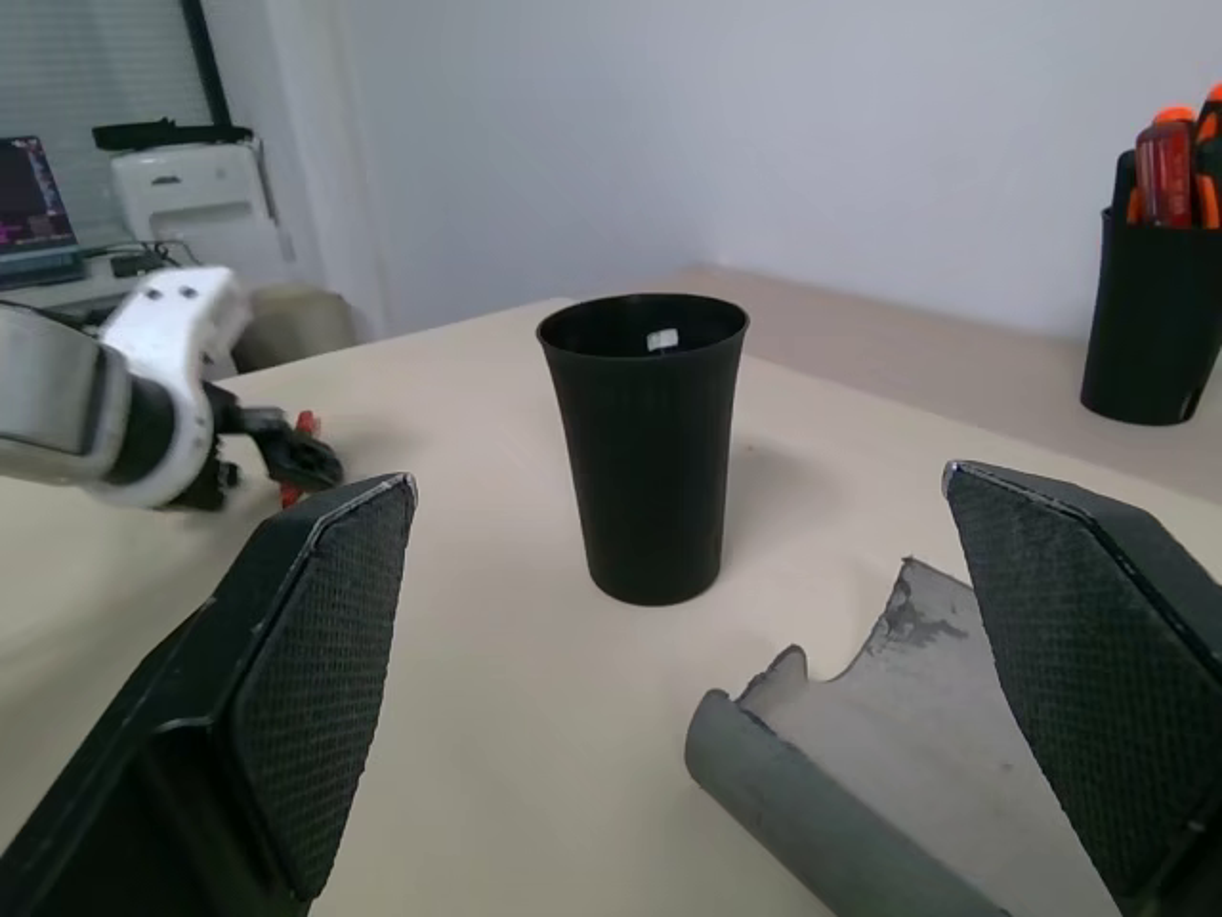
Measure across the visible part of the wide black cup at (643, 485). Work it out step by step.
Real size ≈ 13.3 cm
Opposite edges: (643, 295), (643, 604)
Size in pixels = 604 − 295 = 309 px
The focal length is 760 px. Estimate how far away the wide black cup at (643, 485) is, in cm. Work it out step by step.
Depth = focal length × real size ÷ size in pixels = 760 × 13.3 ÷ 309 = 32.7 cm
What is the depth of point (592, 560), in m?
0.325
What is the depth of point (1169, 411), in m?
0.436
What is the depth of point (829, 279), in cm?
71.6
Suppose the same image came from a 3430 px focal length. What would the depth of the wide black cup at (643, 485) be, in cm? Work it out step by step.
Depth = focal length × real size ÷ size in pixels = 3430 × 13.3 ÷ 309 = 147.6 cm
